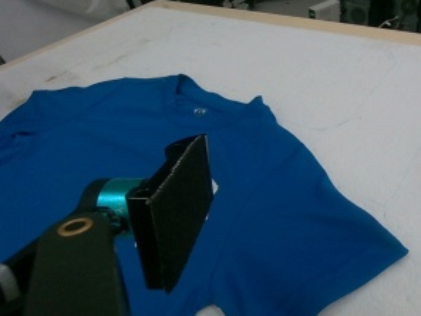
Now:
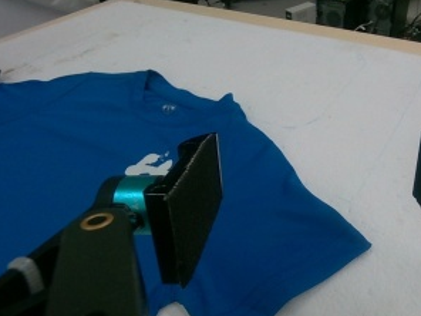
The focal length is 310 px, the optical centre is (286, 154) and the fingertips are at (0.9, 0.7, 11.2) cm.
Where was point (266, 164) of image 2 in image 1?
[297, 167]
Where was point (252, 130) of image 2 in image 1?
[282, 132]
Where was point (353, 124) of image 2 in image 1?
[385, 125]
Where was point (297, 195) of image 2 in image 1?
[329, 199]
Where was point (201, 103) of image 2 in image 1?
[231, 106]
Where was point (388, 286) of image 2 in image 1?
out of view
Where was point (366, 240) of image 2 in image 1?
[403, 246]
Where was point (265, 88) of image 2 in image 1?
[294, 90]
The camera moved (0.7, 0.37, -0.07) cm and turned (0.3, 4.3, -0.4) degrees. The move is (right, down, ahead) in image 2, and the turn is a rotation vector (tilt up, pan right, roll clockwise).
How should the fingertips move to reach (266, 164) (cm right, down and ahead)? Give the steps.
Match in image 1: (297, 167)
Lens distortion: small
Without the rotation = (297, 167) rotated by (-0.3, -4.3, 0.4) degrees = (274, 169)
Disparity in x = 274 - 266 = 8 px, too small to triangulate
Depth by eye ≈ 25.9 cm
Right of the camera = (x - centre x) * depth / focal length = (266 - 286) * 25.9 / 310 = -1.7 cm
Down from the camera = (y - centre y) * depth / focal length = (164 - 154) * 25.9 / 310 = 0.8 cm
Offset = (right, down, depth) - fingertips = (-1.7, 0.8, 25.9) - (0.9, 0.7, 11.2) = (-2.6, 0.1, 14.7) cm
Is that point where the fingertips would close? no
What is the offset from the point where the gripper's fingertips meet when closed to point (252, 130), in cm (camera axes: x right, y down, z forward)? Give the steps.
Match in image 1: (282, 132)
Lens distortion: small
Without the rotation = (282, 132) rotated by (-0.3, -4.3, 0.4) degrees = (259, 133)
Disparity in x = 259 - 252 = 7 px, too small to triangulate
Depth by eye ≈ 28.8 cm
Right of the camera = (x - centre x) * depth / focal length = (252 - 286) * 28.8 / 310 = -3.2 cm
Down from the camera = (y - centre y) * depth / focal length = (130 - 154) * 28.8 / 310 = -2.2 cm
Offset = (right, down, depth) - fingertips = (-3.2, -2.2, 28.8) - (0.9, 0.7, 11.2) = (-4.1, -2.9, 17.6) cm
Is that point where the fingertips would close? no
